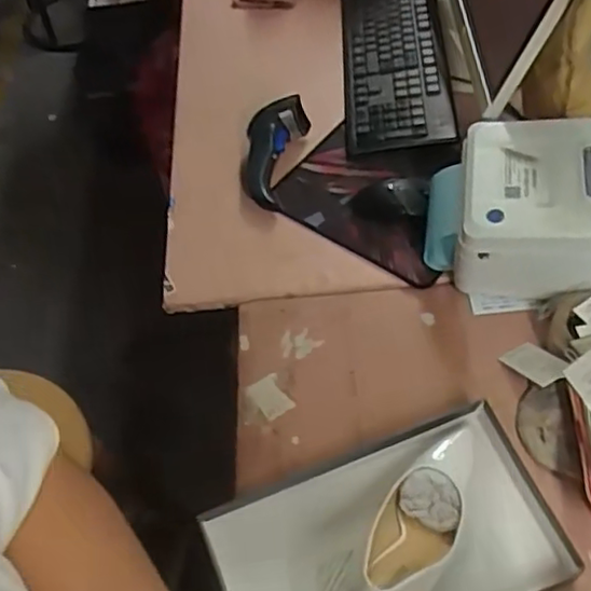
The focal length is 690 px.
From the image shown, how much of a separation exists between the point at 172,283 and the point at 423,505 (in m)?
0.398

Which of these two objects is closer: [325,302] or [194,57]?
[325,302]

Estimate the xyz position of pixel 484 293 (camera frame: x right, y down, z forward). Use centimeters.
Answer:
(21.9, -0.2, 78.0)

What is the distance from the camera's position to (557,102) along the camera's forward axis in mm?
808

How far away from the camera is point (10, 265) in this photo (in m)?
1.754

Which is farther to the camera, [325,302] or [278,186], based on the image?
[278,186]

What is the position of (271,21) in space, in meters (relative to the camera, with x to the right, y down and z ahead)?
(-0.038, -0.444, 1.124)

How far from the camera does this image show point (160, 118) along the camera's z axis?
1610 millimetres

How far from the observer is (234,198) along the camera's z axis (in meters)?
0.914

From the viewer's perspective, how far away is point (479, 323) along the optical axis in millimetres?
778

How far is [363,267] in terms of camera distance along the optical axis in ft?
2.714

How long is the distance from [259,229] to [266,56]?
15.07 inches

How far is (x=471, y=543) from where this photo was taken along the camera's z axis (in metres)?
0.606

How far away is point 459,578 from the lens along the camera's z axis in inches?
23.01

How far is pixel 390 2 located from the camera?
3.505 feet

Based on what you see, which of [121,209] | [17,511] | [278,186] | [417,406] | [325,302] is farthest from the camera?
[121,209]

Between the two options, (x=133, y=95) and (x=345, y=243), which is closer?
(x=345, y=243)

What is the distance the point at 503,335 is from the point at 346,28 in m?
0.576

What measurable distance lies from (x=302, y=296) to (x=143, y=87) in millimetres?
983

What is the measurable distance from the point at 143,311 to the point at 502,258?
44.23 inches

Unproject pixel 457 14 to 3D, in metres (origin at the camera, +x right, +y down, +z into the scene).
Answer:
(0.235, -0.406, 0.986)

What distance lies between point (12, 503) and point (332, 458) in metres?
0.391

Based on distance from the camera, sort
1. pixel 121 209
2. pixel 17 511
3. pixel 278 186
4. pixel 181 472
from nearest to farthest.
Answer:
pixel 17 511, pixel 278 186, pixel 181 472, pixel 121 209
